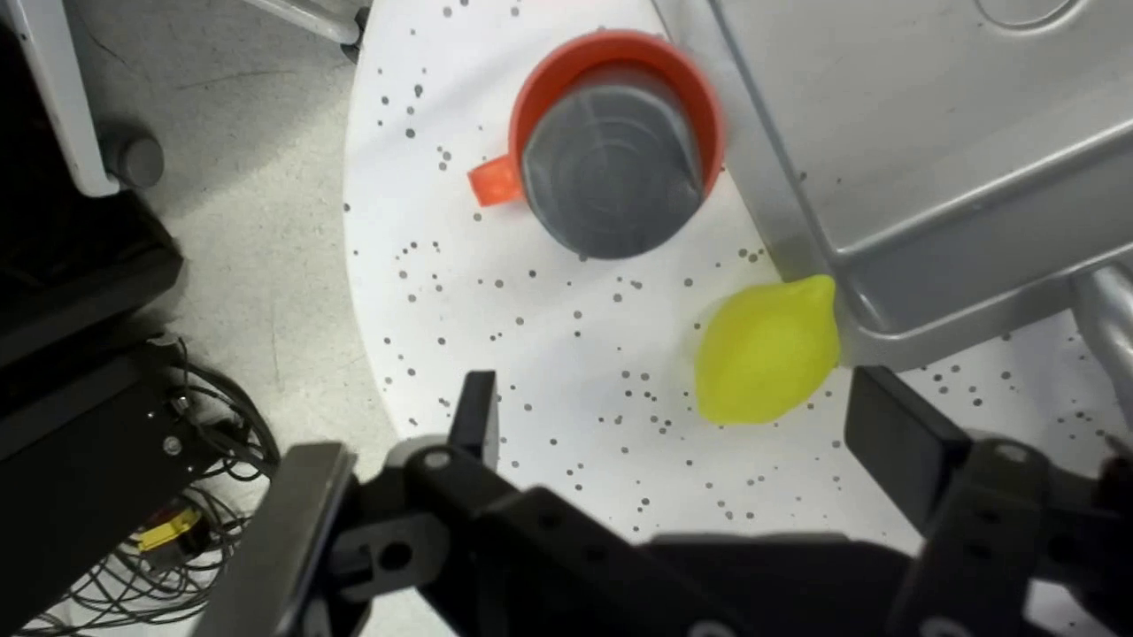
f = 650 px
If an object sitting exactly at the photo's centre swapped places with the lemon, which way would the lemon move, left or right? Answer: Left
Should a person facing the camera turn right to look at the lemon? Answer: No
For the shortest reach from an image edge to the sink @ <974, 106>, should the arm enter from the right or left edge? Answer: Right
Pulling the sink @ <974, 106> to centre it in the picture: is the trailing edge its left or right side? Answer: Right
